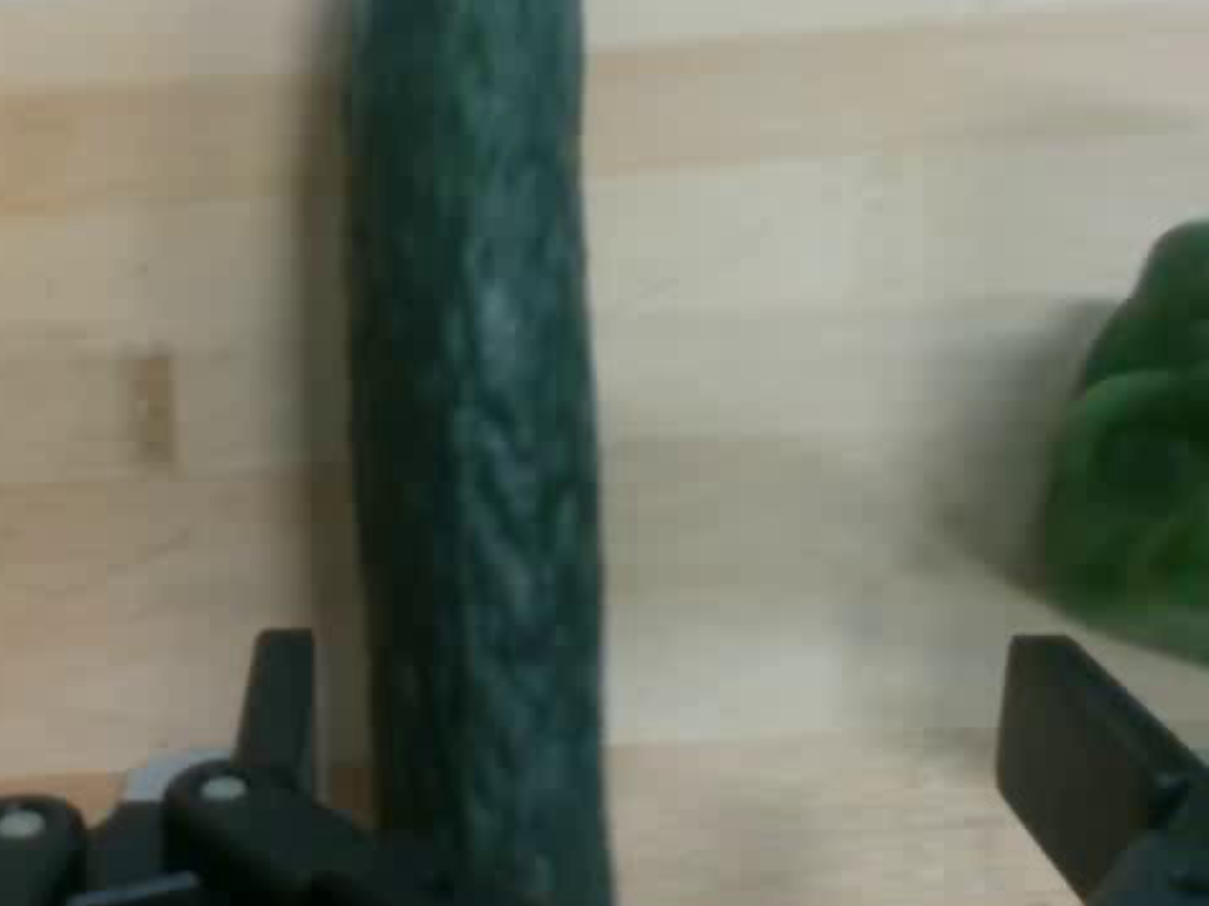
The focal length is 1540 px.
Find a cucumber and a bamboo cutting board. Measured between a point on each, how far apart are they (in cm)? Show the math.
Cucumber: pixel (470, 348), depth ≈ 22.3 cm
Bamboo cutting board: pixel (888, 156), depth ≈ 26.5 cm
Offset in the image plane ≈ 8.1 cm
Depth offset = 26.5 - 22.3 = 4.2 cm
Total distance = √(offset in the image plane² + depth offset²) = √(8.1² + 4.2²) = 9.1 cm
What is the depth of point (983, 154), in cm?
26.4
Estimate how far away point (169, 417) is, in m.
0.260
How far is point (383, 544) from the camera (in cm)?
22.6
